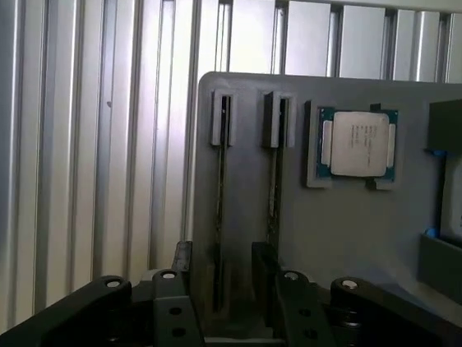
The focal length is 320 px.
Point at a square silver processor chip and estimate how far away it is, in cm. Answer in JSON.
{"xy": [360, 132], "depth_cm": 21.0}
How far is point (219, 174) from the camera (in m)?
0.221
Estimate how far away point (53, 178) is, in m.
0.224
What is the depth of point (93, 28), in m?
0.223
